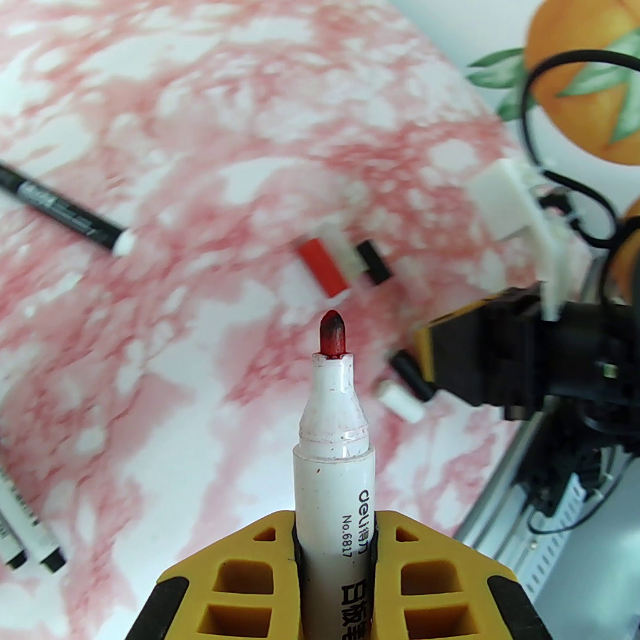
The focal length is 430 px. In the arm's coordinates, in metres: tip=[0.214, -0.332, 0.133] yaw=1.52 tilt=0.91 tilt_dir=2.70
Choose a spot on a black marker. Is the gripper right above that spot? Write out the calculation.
Black marker: pixel (46, 200)
Spot straight below the gripper: (312, 516)
Offset right in the picture ≈ -0.110 m
Offset up in the picture ≈ 0.140 m
Picture right, in the arm's axes = (cos(yaw), sin(yaw)) = (cos(1.52), sin(1.52)) = (0.051, 0.999)
Picture up, in the arm's axes = (-sin(yaw), cos(yaw)) = (-0.999, 0.051)
Move = offset right × picture right + offset up × picture up = -0.110 × (0.051, 0.999) + 0.140 × (-0.999, 0.051) = (-0.145, -0.103) m
New position = tip + move = (0.214, -0.332) + (-0.145, -0.103) = (0.069, -0.435) m
Length of the move = √((-0.145)² + (-0.103)²) = 0.178 m
Lined up (within 0.02 m)? 0.178 ≥ 0.02, so no
